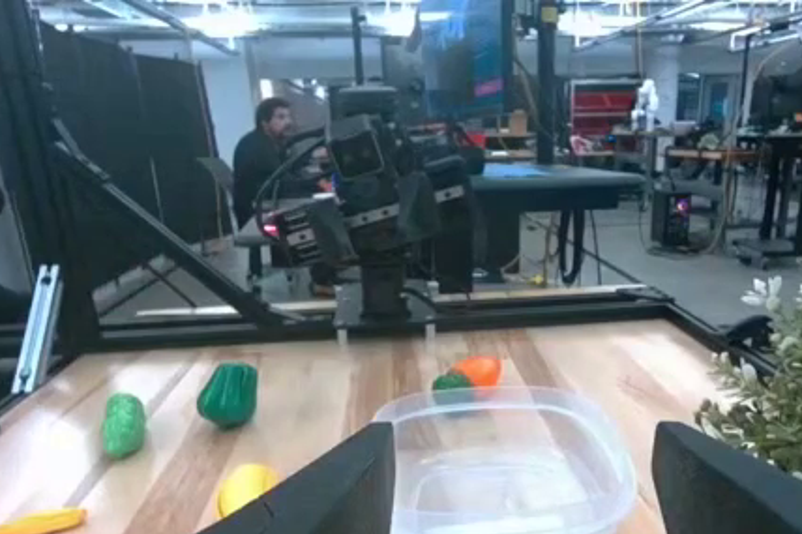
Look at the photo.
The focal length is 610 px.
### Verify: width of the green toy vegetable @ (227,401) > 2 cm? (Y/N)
Y.

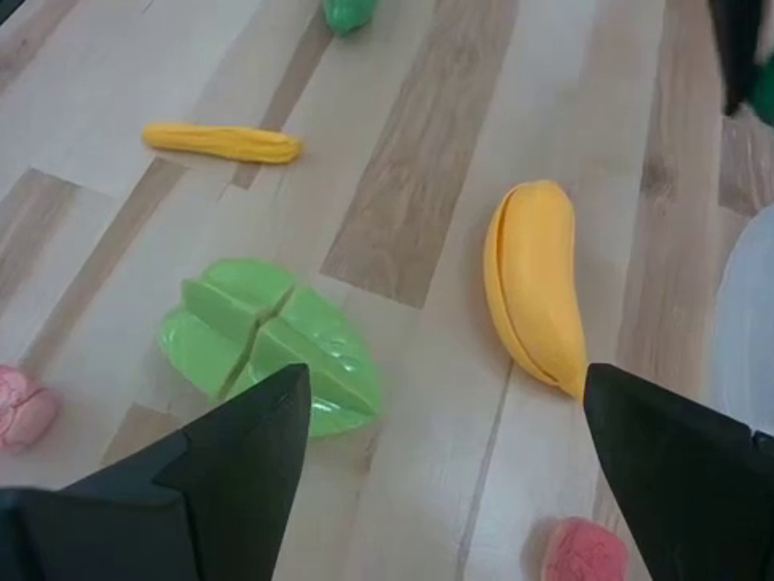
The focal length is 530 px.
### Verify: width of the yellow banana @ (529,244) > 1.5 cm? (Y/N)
Y.

